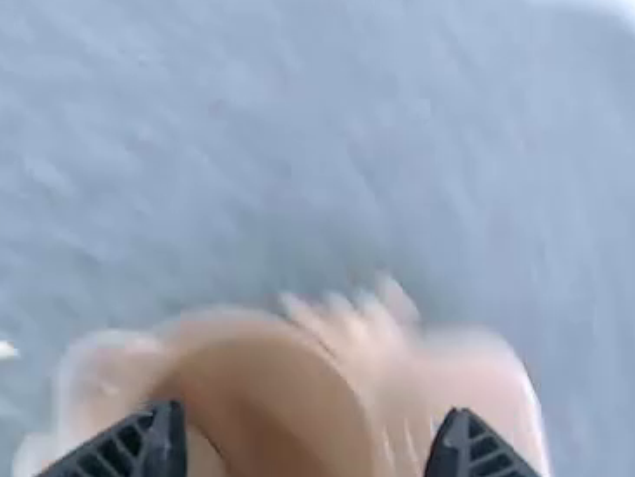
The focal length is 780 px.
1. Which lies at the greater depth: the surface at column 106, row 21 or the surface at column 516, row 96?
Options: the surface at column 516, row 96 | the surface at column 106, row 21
the surface at column 516, row 96
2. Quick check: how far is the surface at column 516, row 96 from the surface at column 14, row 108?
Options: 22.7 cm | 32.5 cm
32.5 cm
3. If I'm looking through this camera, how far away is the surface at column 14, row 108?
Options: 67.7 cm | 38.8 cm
38.8 cm
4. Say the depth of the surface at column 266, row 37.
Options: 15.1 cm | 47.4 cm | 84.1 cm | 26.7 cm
47.4 cm
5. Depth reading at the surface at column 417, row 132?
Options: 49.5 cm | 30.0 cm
49.5 cm
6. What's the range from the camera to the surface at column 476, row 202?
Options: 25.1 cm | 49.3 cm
49.3 cm
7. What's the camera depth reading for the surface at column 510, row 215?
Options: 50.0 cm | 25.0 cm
50.0 cm
